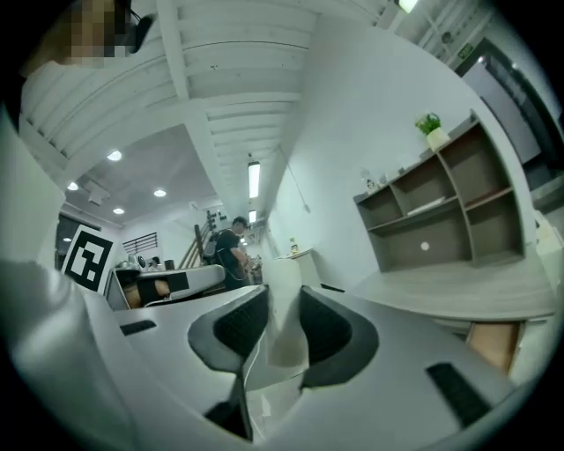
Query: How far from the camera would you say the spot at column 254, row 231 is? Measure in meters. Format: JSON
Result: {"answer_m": 4.6}
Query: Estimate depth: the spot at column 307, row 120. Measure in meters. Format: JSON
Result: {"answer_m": 1.2}
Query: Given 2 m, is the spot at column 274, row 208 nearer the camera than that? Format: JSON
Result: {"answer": false}
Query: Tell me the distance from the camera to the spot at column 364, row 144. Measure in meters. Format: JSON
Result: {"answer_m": 0.8}
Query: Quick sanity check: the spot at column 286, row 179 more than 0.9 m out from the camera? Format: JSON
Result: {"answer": true}
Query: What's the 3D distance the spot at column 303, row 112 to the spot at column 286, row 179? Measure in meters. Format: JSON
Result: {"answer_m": 1.1}
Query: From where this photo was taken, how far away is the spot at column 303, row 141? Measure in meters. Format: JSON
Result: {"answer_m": 1.4}
